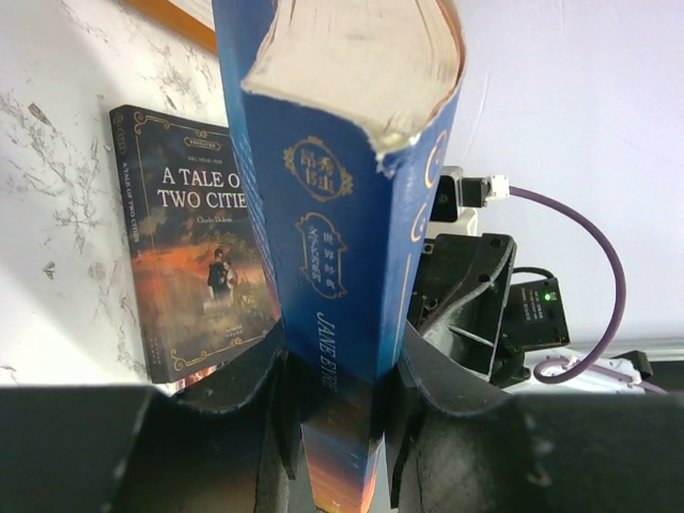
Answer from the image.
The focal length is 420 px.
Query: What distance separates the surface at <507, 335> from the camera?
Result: 34.8 cm
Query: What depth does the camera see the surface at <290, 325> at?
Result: 8.9 cm
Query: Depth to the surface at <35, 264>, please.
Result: 25.0 cm
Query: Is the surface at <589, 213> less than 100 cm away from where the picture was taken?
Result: yes
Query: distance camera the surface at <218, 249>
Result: 36.5 cm
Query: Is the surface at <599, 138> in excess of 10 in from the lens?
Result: yes
